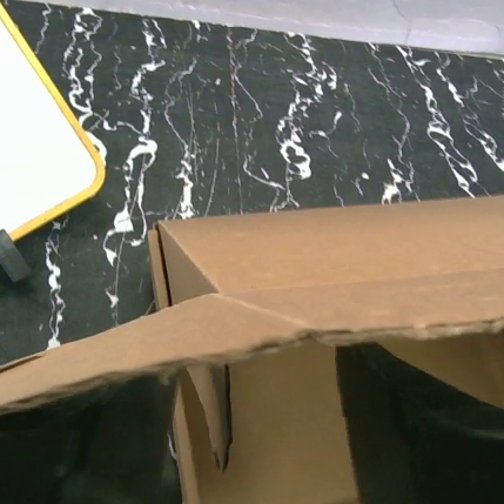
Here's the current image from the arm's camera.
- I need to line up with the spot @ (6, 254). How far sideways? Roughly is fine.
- left: 15 cm
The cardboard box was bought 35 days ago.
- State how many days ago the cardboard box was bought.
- The cardboard box was bought 35 days ago.
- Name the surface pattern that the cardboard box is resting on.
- Black with white marble veining
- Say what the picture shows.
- An open cardboard box sits on a black surface with white marble-like veins, near a white panel with a yellow edge, with dark gripper fingers in the foreground.
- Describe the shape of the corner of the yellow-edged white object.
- Rounded
